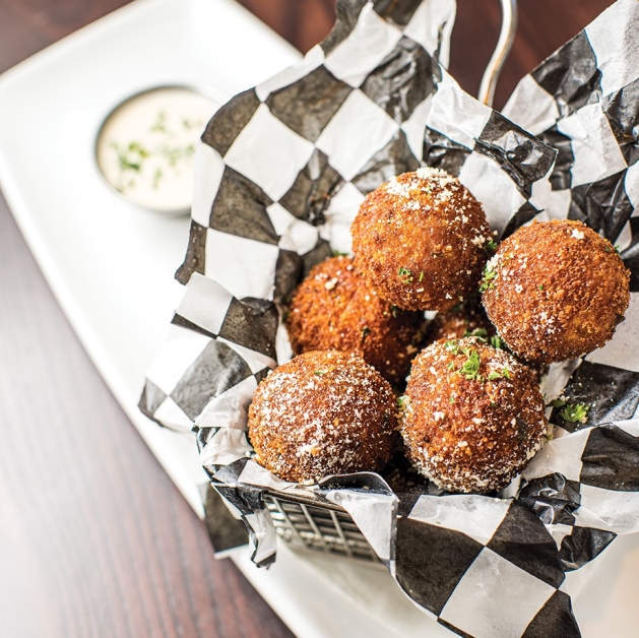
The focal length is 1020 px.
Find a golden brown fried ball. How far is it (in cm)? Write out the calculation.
Location: (471, 415)
Edge pixels: (451, 341), (490, 490)
Size in pixels = √((490 − 451)² + (490 − 341)²) = 154 px
Physical size ≈ 4.5 cm
Distance from the camera = focal length × physical size / size in pixels = 1020 × 4.5 / 154 = 29.8 cm
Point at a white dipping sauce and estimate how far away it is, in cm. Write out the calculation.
Location: (154, 146)
Edge pixels: (134, 202), (176, 86)
Size in pixels = √((176 − 134)² + (202 − 86)²) = 123 px
Physical size ≈ 5.2 cm
Distance from the camera = focal length × physical size / size in pixels = 1020 × 5.2 / 123 = 43.1 cm
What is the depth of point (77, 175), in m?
0.44
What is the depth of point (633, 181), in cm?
32.8
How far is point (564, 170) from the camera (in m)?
0.34
